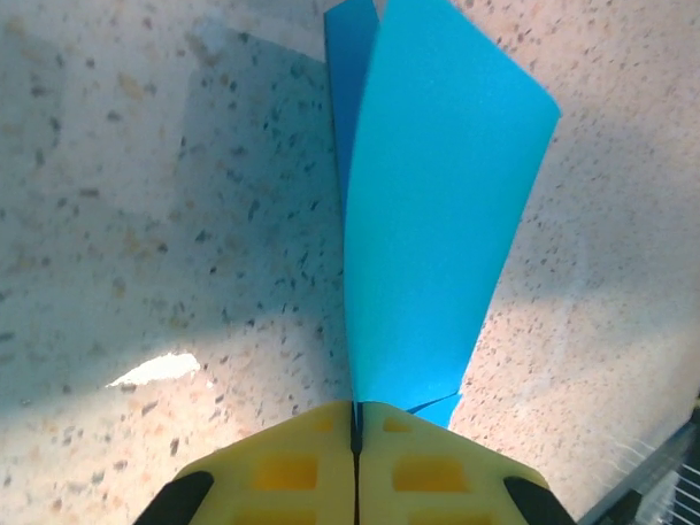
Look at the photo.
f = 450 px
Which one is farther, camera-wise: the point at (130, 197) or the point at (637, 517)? the point at (637, 517)
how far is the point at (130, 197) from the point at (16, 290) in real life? 2.6 cm
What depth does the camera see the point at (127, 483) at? 10.6 cm
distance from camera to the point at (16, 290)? 8.1 cm
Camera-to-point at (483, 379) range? 20.0 cm
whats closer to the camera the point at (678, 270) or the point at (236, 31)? the point at (236, 31)
